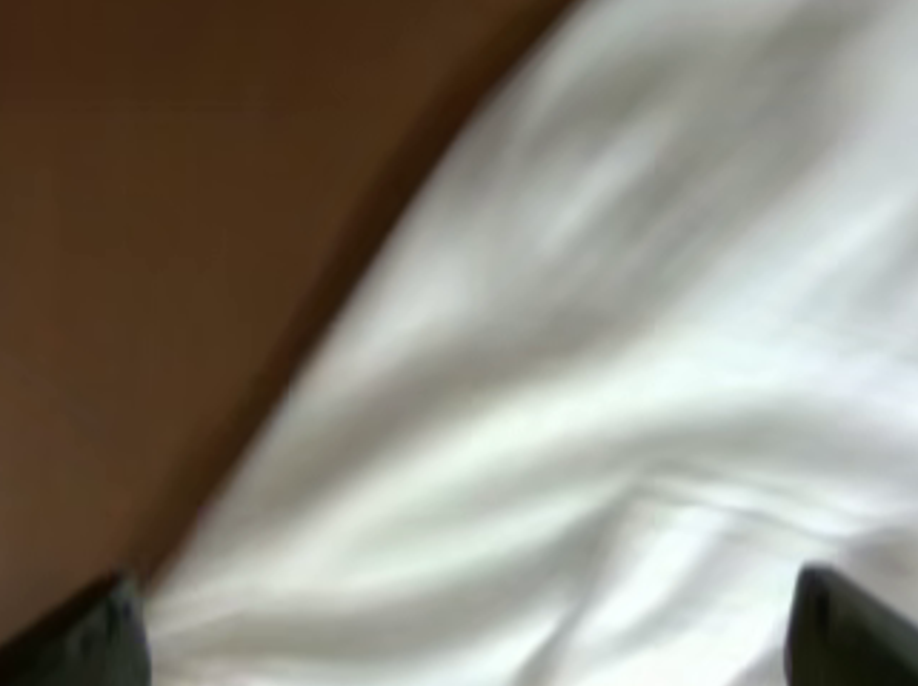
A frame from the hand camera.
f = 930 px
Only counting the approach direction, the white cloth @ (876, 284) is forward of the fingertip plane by 0.080 m.
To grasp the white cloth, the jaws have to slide right.
